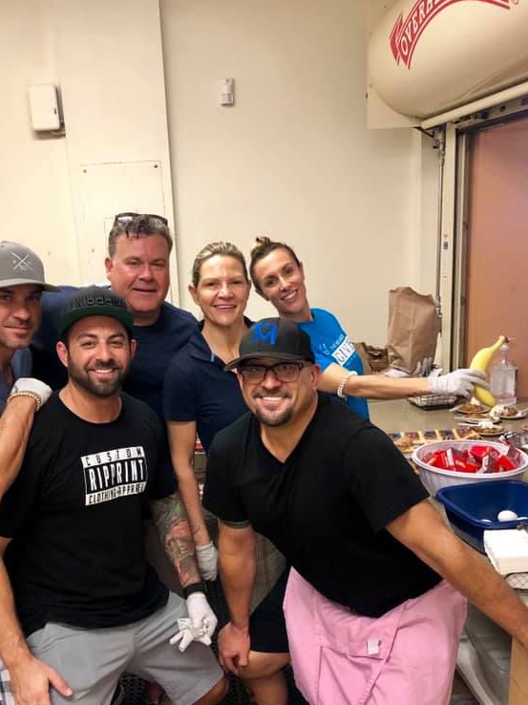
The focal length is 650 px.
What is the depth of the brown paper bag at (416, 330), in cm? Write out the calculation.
Edge pixels: (415, 290), (412, 375)
Real span: about 38.9 cm
Span in the image = sqrt((415 - 412)^2 + (375 - 290)^2) = 85 px
Depth = focal length * real span / span in the image = 650 * 38.9 / 85 = 297.5 cm
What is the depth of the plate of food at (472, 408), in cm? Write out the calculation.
Edge pixels: (449, 412), (485, 406)
Real span: about 16.0 cm
Span in the image = sqrt((485 - 449)^2 + (412 - 406)^2) = 36 px
Depth = focal length * real span / span in the image = 650 * 16.0 / 36 = 288.9 cm
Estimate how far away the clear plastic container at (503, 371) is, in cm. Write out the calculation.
Edge pixels: (505, 344), (505, 405)
Real span: about 27.8 cm
Span in the image = 405 - 344 = 61 px
Depth = focal length * real span / span in the image = 650 * 27.8 / 61 = 296.2 cm
